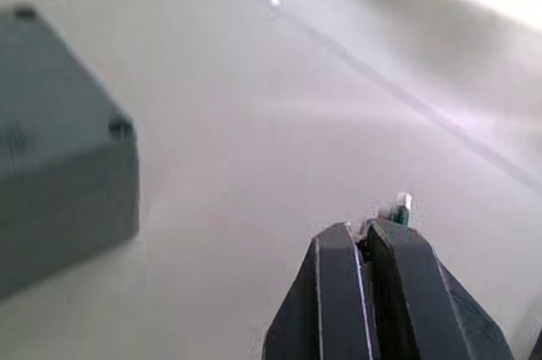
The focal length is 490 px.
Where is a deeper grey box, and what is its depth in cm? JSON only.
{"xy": [24, 165], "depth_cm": 13.4}
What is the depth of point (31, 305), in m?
0.165
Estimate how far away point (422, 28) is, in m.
0.354
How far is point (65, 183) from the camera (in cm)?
14.8
